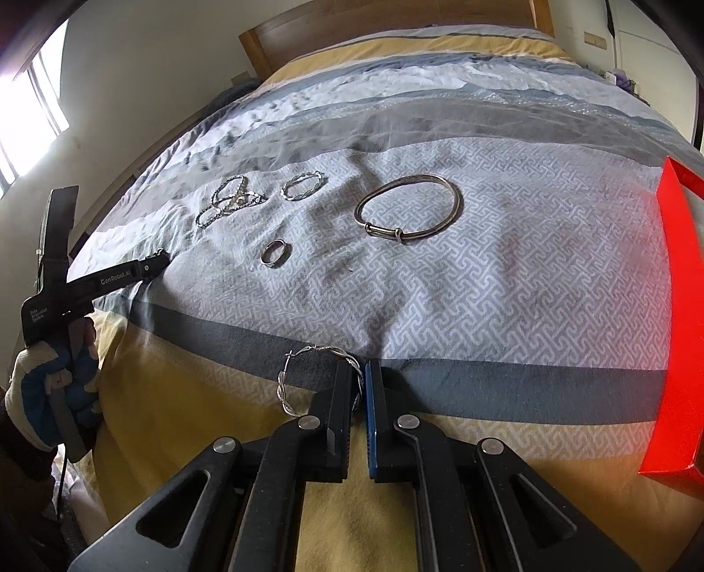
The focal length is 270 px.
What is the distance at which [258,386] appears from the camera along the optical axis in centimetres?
12.2

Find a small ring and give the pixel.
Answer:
(273, 253)

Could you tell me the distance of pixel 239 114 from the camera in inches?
30.03

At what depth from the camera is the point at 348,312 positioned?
5.14 inches

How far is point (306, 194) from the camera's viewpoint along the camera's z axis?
20.8cm

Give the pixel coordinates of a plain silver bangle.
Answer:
[408,206]

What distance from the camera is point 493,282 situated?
0.369 feet

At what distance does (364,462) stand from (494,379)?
5.8cm

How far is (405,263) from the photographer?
0.446 ft

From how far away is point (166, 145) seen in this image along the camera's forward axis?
3.954 feet

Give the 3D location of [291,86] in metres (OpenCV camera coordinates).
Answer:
(-0.256, -0.828, 0.785)

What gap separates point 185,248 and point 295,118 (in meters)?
0.32

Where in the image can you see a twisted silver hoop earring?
(307, 378)

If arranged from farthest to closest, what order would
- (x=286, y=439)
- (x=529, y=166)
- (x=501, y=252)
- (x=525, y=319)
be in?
(x=529, y=166)
(x=501, y=252)
(x=525, y=319)
(x=286, y=439)

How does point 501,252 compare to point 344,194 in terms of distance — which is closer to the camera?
point 501,252

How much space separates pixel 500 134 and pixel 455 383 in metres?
0.22

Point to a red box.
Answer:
(677, 325)

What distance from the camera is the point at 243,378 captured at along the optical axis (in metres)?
0.13

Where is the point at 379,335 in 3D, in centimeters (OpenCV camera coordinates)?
(0.9, 1.6, 11.8)

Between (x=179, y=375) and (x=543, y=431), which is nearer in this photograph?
(x=543, y=431)

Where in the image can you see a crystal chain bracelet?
(226,200)

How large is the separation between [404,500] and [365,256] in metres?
0.12
